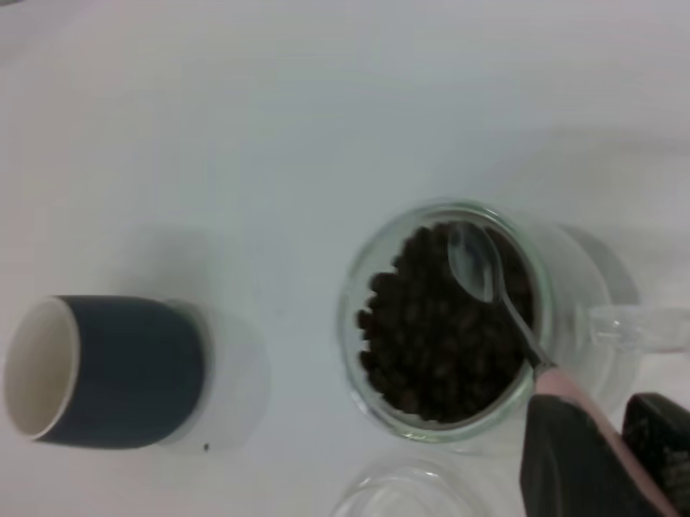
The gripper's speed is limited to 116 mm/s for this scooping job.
> How far are pixel column 629, row 364 and the beans at pixel column 431, row 335 from each other? Use inches. Answer in a sentence.
A string stretched from pixel column 629, row 364 to the beans at pixel column 431, row 335 would measure 3.4 inches.
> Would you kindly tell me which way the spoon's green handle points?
The spoon's handle is actually pink, not green, and it points toward the lower right.
> For this image, determine the depth of pixel column 629, row 364. Use inches. Answer in a sentence.
From the lens, pixel column 629, row 364 is about 10.5 inches away.
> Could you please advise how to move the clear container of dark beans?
Gently, keeping it level.
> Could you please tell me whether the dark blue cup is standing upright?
No, it's on its side.
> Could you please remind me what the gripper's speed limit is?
The gripper's speed limit is 116 mm/s.
